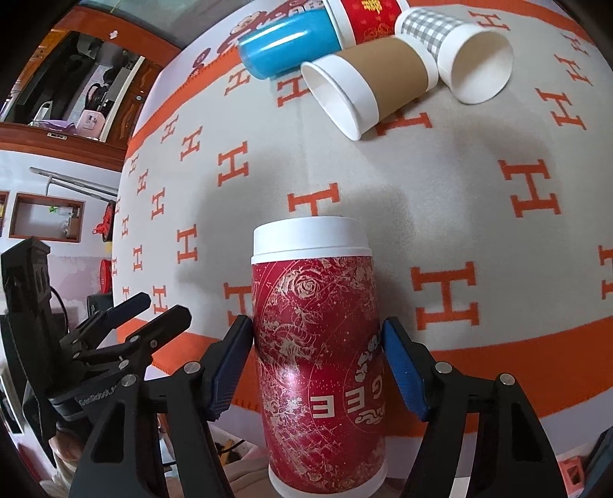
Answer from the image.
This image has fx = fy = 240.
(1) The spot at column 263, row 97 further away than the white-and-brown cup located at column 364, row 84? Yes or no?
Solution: Yes
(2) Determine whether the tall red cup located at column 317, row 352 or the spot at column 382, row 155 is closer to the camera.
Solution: The tall red cup located at column 317, row 352
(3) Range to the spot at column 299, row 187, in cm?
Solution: 19.1 cm
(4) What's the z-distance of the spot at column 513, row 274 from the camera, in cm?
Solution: 11.9 cm
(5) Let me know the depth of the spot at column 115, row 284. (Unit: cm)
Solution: 40.0 cm
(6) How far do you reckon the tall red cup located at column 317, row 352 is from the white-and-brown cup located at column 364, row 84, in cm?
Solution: 14.7 cm
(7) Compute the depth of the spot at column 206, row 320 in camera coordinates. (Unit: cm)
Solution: 23.7 cm
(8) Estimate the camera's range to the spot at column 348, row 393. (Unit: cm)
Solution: 9.0 cm
